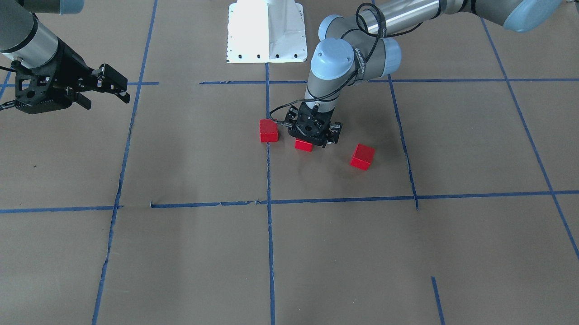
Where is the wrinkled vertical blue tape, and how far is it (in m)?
(393, 97), 0.997 m
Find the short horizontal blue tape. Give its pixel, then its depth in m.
(87, 207), 0.809 m
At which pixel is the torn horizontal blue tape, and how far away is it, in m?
(185, 205), 0.820 m
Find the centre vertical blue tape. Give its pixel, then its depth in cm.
(271, 260), 77.6 cm
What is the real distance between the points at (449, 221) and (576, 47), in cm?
88.3
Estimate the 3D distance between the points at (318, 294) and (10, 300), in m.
0.706
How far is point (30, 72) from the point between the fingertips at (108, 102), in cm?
18.1
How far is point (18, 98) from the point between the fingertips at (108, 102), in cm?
18.7
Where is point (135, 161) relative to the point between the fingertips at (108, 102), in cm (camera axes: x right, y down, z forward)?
-3.4, 12.7, 18.8
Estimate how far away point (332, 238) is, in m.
0.807
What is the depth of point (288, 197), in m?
0.843
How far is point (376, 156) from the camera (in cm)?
90.4
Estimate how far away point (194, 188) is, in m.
0.844
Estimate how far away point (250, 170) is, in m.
0.872
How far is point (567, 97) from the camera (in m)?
1.021
